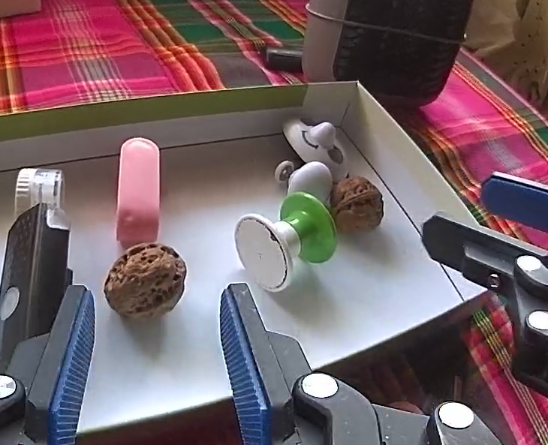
What depth would a depth sensor at the camera report for the spot at column 73, row 214? Answer in a sentence.
Answer:
The spot at column 73, row 214 sits about 195 mm away.
Can you tell me which is farther away, the spot at column 473, row 201 or the spot at column 456, row 310? Answer in a sentence.
Answer:
The spot at column 473, row 201 is the more distant one.
Which one is more in the foreground, the spot at column 74, row 253 or the spot at column 279, row 7? Answer in a sentence.
Answer:
The spot at column 74, row 253 sits closer.
How far from the camera would you say the spot at column 125, row 287 is? Tell me briefly.
Answer:
154 mm or so.
Estimate the distance between the camera and the spot at column 45, row 276. Tell me briefly.
Answer:
Roughly 144 mm from the viewpoint.
Based on this photo, what's the distance between the spot at column 125, row 287 and the spot at column 73, row 214? Answer in a sentence.
Answer:
That's roughly 62 mm.
